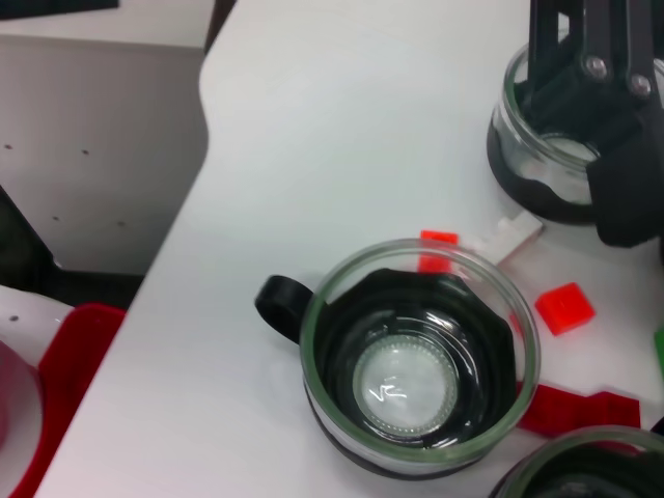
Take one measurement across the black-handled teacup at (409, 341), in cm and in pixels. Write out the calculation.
True size: about 7.6 cm
Edges: (361, 251), (475, 461)
Size in the image = sqrt((475 - 361)^2 + (461 - 251)^2) = 239 px
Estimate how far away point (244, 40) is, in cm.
32.7
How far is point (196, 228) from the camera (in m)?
0.27
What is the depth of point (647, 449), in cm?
17.7
